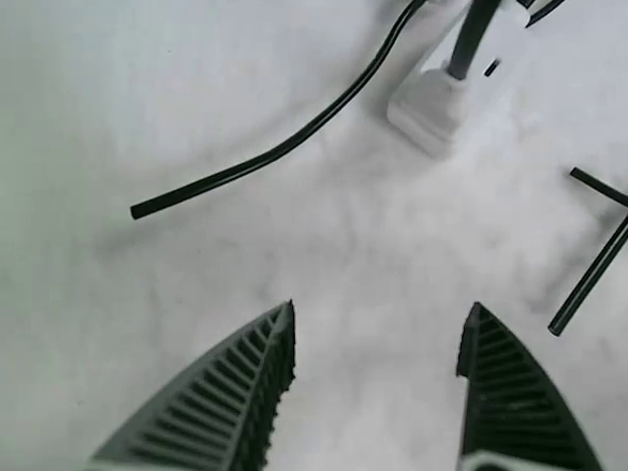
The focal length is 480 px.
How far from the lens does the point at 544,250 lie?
17.3cm

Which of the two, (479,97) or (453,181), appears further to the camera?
(453,181)

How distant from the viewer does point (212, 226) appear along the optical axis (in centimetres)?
17.4

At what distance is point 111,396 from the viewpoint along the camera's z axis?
16.6cm

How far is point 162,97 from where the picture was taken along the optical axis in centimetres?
18.0

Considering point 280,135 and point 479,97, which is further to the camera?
point 280,135

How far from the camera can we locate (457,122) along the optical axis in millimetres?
151

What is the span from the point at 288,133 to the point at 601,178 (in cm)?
11.6

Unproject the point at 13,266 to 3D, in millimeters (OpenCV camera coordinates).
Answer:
(-105, 11, 172)

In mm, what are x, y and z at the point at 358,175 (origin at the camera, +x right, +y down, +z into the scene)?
(16, -22, 176)

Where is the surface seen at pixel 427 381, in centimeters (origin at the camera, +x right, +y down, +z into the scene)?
(3.9, 5.0, 16.7)

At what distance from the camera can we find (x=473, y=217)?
0.174 meters

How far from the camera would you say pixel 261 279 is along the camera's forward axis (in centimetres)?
17.1

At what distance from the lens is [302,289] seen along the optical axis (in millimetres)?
171

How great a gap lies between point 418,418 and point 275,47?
144mm

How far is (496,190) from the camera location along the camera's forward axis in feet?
0.576

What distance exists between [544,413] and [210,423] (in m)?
0.060

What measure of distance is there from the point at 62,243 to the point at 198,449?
0.391ft

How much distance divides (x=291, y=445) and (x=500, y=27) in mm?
154

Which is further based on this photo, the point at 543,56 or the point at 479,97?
the point at 543,56
